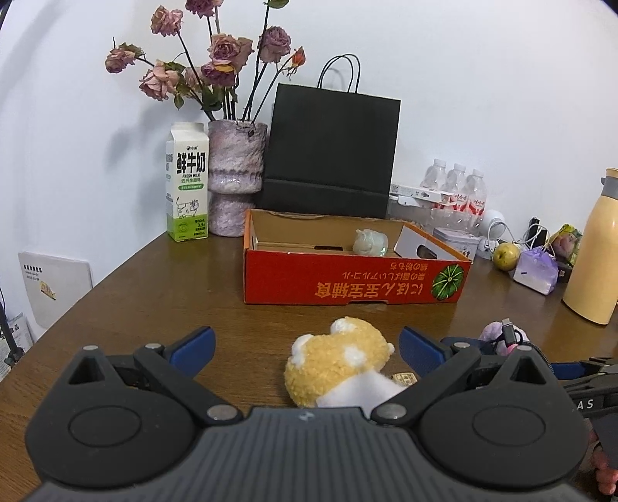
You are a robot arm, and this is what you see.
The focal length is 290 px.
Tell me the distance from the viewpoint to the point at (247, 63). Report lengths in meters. It's 0.564 meters away.
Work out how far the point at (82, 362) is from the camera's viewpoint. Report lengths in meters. 0.069 meters.
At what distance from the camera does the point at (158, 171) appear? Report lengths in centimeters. Maybe 64.6 centimeters.
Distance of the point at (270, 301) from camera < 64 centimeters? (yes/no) Yes
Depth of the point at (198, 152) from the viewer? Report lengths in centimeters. Depth: 50.2 centimeters.
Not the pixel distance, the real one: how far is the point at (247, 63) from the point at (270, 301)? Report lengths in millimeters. I get 566 millimeters.
